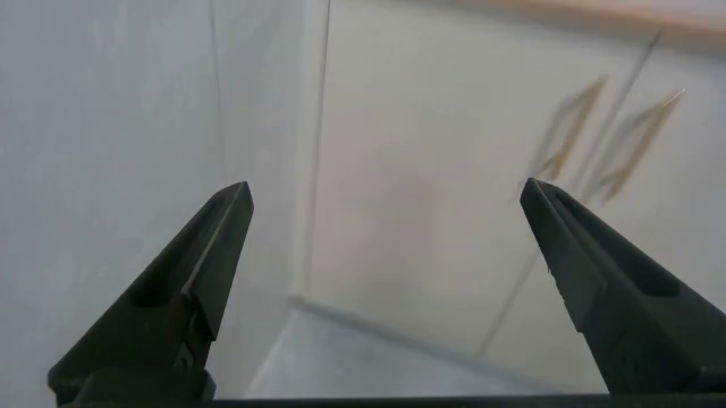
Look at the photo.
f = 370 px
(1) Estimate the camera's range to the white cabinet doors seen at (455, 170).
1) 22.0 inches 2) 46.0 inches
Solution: 1
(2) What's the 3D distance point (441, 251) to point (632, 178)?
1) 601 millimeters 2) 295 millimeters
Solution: 2
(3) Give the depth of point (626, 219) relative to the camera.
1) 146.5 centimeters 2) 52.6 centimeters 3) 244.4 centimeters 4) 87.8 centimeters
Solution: 2
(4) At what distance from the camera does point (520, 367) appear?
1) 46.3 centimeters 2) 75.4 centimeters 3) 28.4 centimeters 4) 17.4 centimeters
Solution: 2
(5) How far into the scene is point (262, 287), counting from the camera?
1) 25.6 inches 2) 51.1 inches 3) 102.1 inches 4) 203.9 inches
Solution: 1
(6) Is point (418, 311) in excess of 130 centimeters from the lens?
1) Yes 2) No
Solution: 2
